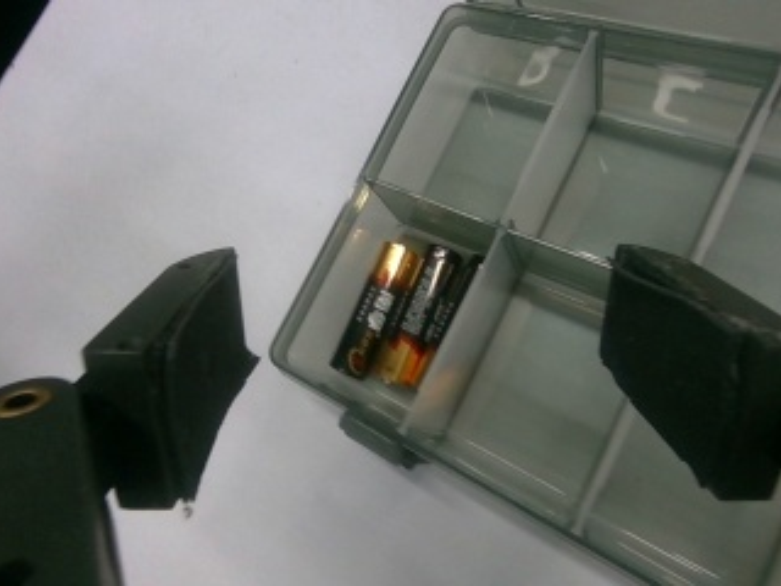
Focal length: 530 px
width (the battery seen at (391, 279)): 0.6 in
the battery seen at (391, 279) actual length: 1.9 in
